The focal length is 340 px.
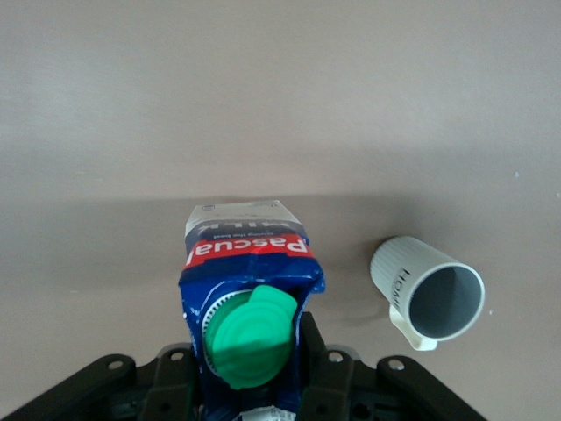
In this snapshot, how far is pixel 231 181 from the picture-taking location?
36.2 centimetres

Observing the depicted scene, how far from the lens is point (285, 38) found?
13.24 inches

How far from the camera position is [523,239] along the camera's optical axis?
0.429m

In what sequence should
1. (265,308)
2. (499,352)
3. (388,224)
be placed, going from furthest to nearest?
(499,352)
(388,224)
(265,308)

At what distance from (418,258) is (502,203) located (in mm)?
164

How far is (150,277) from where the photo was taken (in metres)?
0.375

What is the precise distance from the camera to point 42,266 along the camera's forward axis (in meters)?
0.356

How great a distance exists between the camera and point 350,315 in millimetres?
422

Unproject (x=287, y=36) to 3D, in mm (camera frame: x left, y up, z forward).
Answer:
(-5, 177, 336)

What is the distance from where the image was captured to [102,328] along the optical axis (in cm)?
38.1

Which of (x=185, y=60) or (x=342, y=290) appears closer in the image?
(x=185, y=60)

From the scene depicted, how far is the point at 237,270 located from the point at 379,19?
33.3cm

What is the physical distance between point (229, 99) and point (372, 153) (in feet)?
0.537

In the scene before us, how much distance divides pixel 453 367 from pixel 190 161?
17.22 inches

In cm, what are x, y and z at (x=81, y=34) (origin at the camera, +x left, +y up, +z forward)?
(18.7, 16.6, 31.1)

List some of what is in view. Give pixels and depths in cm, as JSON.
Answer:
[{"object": "milk", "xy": [249, 260], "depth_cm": 12.7}, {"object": "cup", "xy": [428, 295], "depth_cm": 39.0}]

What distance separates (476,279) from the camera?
326 millimetres

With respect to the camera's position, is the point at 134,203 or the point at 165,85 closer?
the point at 165,85
